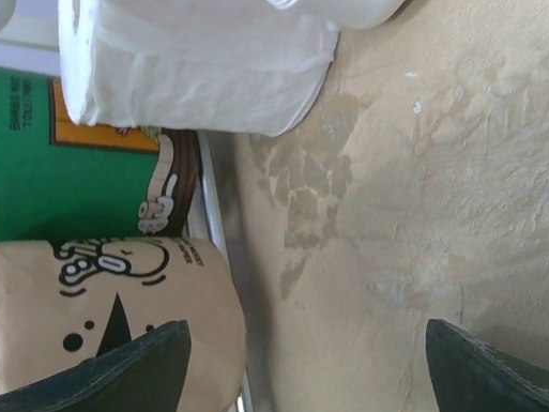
Kindly provide the distance between point (x=401, y=184) and point (x=472, y=110). Answer in mm. A rough figure will do.
40 millimetres.
Find the depth of point (x=128, y=156). Answer in mm. A rough figure will do.
262 millimetres.
How much greater is the camera distance to point (x=280, y=203) than to point (x=472, y=110), in mm? A rough figure will do.
110 millimetres.
Which one is less deep in the scene, point (x=145, y=136) or point (x=401, y=184)?
Point (x=401, y=184).
Distance of point (x=136, y=262) from the lens, in mm? A rough figure will do.
237 millimetres.
depth from camera for point (x=43, y=152)
Answer in mm. A rough figure will do.
242 millimetres.
